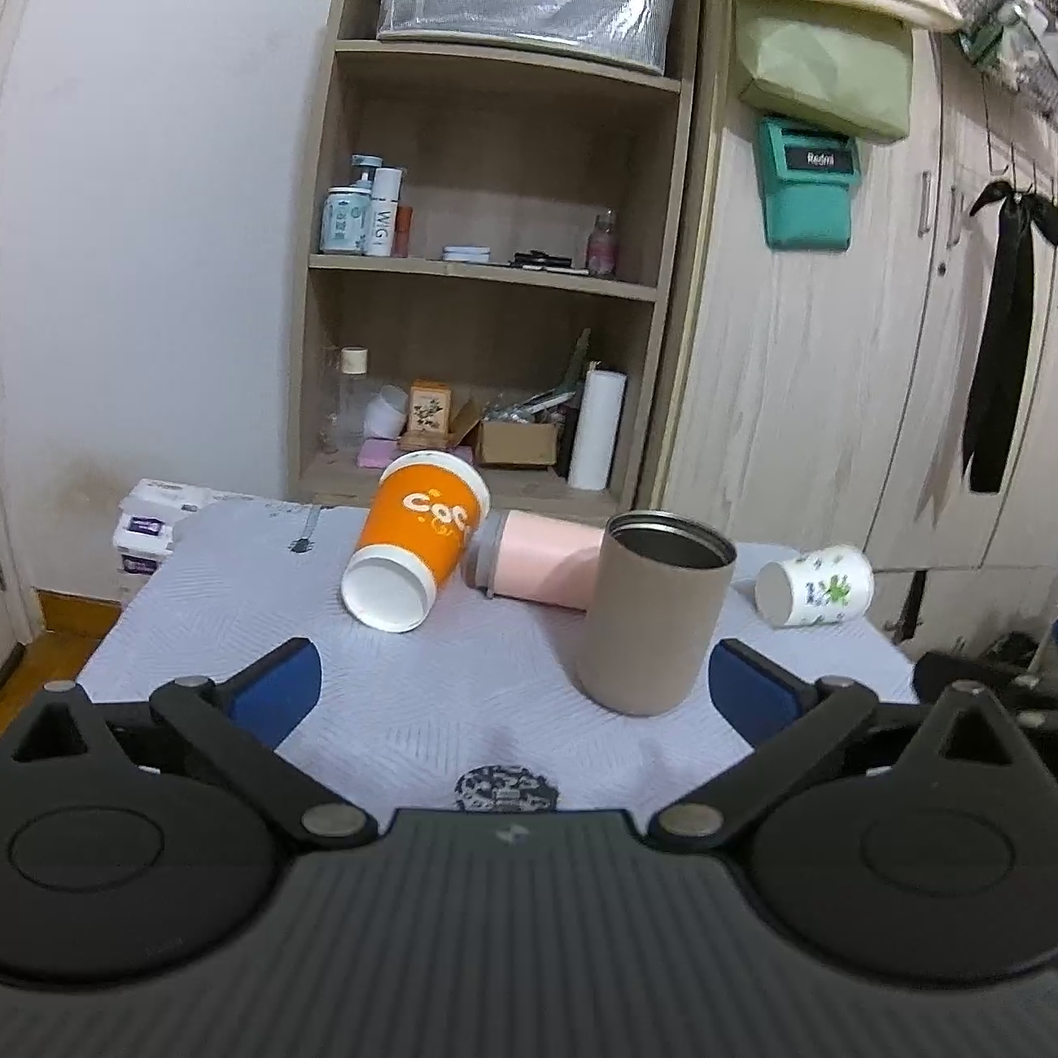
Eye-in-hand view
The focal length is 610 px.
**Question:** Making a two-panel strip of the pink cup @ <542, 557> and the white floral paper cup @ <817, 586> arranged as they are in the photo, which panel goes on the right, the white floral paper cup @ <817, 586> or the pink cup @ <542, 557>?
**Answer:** The white floral paper cup

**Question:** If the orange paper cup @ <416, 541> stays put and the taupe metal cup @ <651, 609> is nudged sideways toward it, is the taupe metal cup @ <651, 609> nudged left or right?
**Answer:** Left

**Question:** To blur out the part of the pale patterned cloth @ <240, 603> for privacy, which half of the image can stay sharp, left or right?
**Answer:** Right

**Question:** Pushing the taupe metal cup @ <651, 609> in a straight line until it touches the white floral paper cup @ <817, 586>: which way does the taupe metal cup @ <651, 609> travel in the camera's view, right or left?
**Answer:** Right

